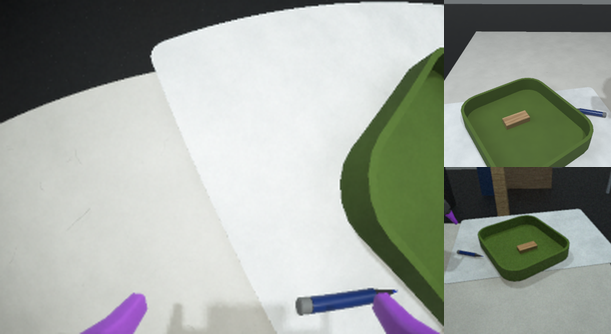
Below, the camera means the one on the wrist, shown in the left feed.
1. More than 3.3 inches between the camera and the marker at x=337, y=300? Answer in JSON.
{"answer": true}
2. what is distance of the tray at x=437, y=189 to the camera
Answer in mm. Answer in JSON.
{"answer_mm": 218}
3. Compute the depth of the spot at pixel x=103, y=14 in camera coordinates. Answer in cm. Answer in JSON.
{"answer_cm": 111}
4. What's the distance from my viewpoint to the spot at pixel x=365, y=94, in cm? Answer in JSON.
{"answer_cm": 23}
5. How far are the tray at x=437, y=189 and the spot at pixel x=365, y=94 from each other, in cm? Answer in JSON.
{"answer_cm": 13}
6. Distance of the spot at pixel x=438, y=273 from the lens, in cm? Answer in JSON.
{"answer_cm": 20}
